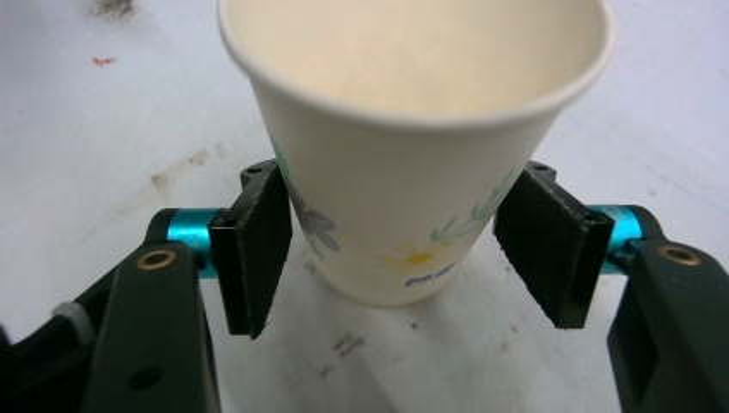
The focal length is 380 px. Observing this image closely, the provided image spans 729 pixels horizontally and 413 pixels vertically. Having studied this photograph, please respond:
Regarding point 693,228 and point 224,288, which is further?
point 693,228

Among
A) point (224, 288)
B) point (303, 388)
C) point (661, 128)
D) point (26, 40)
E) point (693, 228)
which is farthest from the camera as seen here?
point (26, 40)

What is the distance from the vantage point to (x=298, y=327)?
0.376 ft

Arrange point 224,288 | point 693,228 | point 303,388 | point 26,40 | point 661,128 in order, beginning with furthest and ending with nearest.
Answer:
1. point 26,40
2. point 661,128
3. point 693,228
4. point 303,388
5. point 224,288

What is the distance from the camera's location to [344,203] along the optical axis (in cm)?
6.7

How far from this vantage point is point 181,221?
0.243 ft

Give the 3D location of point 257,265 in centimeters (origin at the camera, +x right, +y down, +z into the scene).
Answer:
(-2.3, 1.3, 7.9)

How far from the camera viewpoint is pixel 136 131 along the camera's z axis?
0.162 m

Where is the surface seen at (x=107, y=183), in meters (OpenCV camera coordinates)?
(-0.101, -0.009, 0.146)

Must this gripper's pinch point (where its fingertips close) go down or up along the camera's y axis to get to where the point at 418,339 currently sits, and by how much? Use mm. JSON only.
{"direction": "down", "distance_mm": 34}

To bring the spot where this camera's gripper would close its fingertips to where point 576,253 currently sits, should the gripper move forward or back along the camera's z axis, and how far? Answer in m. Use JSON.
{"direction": "back", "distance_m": 0.039}

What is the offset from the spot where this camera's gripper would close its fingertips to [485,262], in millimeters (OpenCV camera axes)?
(32, 13, 15)

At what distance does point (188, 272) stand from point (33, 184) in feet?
0.432

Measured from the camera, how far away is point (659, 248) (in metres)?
0.068

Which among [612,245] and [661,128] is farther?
[661,128]

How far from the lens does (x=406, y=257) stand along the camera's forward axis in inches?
3.09

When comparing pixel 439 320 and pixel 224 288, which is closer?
pixel 224 288

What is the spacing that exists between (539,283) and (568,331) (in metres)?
0.042

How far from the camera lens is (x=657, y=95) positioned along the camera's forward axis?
0.577 feet

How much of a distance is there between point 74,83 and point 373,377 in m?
0.194

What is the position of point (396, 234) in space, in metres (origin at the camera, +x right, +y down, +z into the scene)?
(0.006, 0.006, 0.071)

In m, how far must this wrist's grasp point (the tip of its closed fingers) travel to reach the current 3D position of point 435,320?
0.032

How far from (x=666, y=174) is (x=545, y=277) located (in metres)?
0.108

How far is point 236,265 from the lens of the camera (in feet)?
0.238

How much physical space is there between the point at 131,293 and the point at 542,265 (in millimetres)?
81

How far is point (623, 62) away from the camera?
190 mm

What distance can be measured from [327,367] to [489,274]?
0.060 m
